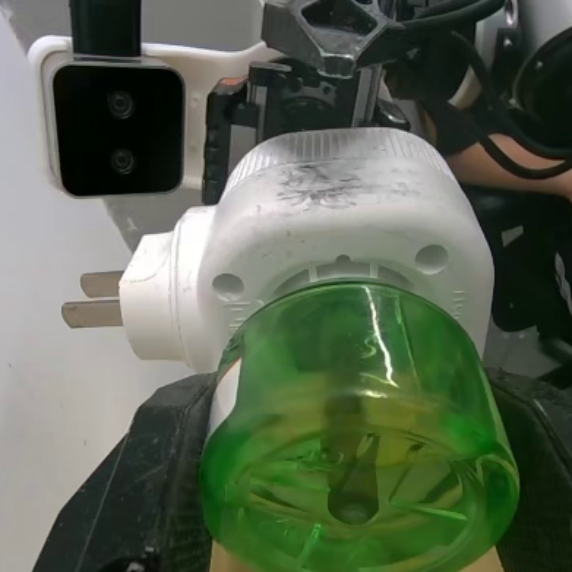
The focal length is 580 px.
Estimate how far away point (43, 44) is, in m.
0.165
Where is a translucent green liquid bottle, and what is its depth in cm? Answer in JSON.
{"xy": [360, 476], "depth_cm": 7.2}
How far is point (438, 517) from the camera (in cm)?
7.5
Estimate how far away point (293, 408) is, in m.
0.068
